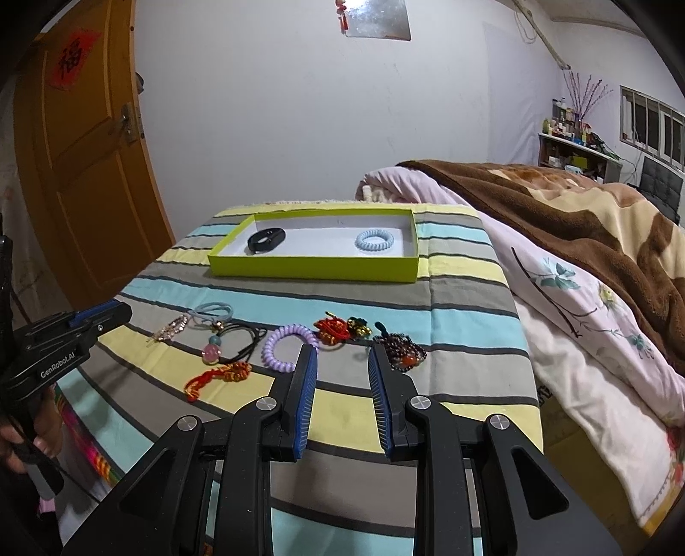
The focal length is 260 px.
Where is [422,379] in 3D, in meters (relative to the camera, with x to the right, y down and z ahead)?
(0.065, 0.074, 0.196)

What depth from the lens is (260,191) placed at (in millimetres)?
1324

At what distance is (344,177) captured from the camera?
1400mm

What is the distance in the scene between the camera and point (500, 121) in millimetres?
1361

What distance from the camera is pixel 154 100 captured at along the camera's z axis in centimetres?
83.4

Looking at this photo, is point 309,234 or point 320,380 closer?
point 320,380

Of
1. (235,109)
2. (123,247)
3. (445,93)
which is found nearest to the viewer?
(123,247)

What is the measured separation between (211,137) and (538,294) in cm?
145.7

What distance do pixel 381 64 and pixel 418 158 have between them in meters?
0.631

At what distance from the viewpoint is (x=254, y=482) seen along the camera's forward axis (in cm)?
4.7

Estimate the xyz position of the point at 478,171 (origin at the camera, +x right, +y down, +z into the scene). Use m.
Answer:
(0.404, -0.343, 0.648)

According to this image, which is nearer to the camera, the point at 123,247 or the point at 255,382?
the point at 255,382

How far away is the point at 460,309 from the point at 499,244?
0.886 feet

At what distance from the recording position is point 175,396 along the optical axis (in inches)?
7.60

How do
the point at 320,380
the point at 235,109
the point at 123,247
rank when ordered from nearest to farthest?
the point at 320,380, the point at 123,247, the point at 235,109

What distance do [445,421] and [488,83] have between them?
2.052m

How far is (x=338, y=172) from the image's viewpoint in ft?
4.501

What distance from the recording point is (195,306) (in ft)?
0.983

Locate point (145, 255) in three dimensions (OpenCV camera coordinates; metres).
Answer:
(-0.933, -0.154, 0.997)

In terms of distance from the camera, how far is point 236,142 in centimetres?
112.9

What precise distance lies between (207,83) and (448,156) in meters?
1.483

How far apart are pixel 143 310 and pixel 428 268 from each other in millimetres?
396
